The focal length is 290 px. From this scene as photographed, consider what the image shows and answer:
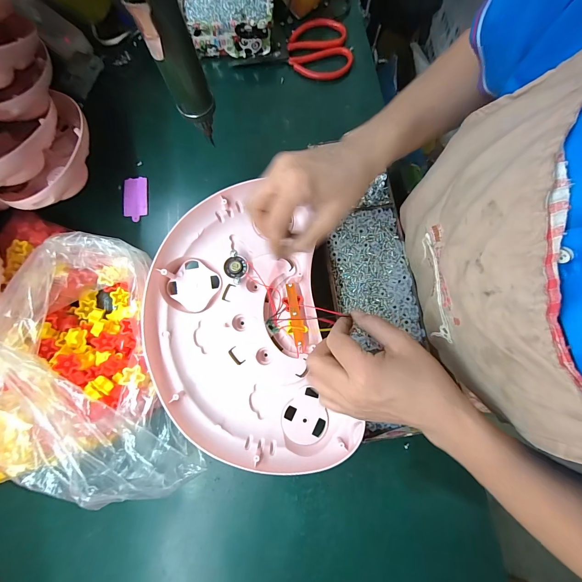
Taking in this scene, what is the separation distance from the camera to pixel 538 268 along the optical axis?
17.6cm

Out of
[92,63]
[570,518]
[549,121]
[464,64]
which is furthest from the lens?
[92,63]

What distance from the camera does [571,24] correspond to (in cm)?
17.2

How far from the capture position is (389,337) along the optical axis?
0.26 metres

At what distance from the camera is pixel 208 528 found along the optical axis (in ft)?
1.19

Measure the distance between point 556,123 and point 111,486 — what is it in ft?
1.51

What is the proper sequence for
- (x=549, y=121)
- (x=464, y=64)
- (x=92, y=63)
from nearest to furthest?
(x=549, y=121) < (x=464, y=64) < (x=92, y=63)

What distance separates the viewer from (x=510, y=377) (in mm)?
205

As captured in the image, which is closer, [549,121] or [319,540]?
[549,121]

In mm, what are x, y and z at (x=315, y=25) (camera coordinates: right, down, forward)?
(40, -437, 478)

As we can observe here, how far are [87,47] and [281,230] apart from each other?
1.649ft

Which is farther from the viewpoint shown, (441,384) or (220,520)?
(220,520)

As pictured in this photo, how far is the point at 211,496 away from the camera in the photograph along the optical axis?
1.198 feet

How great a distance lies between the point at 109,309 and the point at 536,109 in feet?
1.60

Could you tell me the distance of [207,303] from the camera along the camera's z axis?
0.36 metres

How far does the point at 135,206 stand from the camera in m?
0.43

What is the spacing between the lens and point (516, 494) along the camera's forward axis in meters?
0.24

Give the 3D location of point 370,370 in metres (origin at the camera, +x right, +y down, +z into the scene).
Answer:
(0.064, 0.064, 0.236)

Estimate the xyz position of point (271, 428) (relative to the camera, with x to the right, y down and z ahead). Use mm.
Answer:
(-23, 164, 345)

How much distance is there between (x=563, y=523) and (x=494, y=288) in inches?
8.05

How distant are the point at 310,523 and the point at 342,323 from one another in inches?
10.64

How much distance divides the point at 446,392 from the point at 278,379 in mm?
184

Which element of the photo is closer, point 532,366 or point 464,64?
point 532,366
